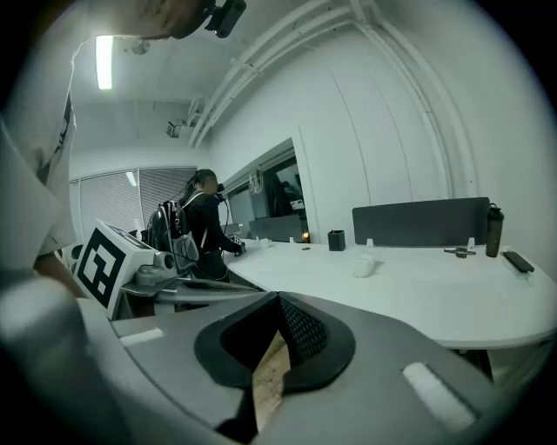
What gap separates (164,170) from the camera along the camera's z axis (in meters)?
1.799

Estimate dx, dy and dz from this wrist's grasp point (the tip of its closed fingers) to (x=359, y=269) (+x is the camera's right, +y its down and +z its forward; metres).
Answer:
(0.319, 0.127, 0.338)

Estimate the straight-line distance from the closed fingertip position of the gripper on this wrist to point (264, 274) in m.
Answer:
0.596

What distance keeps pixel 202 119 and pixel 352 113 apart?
6.630 feet

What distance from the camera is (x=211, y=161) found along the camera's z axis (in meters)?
2.342

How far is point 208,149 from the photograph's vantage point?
234.2 centimetres

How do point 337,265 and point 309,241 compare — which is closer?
point 337,265

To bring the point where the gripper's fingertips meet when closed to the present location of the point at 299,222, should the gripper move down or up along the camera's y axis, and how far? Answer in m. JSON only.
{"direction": "up", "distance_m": 0.056}

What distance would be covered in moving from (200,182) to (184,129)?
208.2 cm

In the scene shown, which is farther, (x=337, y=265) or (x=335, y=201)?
(x=335, y=201)

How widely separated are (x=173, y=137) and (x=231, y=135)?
4.352 ft

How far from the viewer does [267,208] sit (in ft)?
6.153

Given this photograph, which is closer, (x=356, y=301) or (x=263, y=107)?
(x=356, y=301)

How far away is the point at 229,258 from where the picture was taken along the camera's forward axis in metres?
1.021

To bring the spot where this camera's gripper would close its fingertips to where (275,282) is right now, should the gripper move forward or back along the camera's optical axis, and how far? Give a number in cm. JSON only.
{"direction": "forward", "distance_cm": 46.1}

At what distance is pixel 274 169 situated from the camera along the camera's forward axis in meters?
1.684

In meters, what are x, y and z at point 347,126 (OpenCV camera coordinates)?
(0.522, -0.738, 0.797)

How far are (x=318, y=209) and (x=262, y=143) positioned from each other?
997 millimetres

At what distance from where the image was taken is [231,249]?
0.899 meters

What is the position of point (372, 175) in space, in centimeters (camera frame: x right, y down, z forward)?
(66.5, -34.3, 78.4)

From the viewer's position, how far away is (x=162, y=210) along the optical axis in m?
0.569

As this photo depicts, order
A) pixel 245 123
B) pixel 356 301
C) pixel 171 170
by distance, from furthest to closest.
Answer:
pixel 171 170, pixel 245 123, pixel 356 301

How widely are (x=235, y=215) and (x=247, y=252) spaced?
170.8cm

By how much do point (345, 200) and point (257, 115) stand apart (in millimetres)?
1442

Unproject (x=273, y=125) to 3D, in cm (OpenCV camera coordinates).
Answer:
(-5.7, -105.3, 121.9)

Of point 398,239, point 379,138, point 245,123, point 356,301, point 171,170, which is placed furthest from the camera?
point 171,170

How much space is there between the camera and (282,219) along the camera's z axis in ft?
3.837
